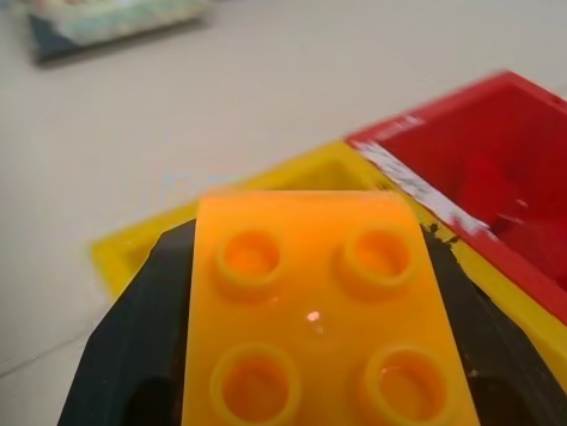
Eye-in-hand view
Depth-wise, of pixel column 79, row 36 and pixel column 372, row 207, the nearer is pixel column 372, row 207.
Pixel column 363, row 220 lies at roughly 7.6 cm from the camera.
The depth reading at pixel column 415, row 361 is 6.2 cm.
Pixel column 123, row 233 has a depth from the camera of 18.0 cm.
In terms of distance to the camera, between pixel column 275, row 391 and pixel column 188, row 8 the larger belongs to pixel column 188, row 8.
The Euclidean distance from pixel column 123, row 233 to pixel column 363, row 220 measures 12.7 cm.
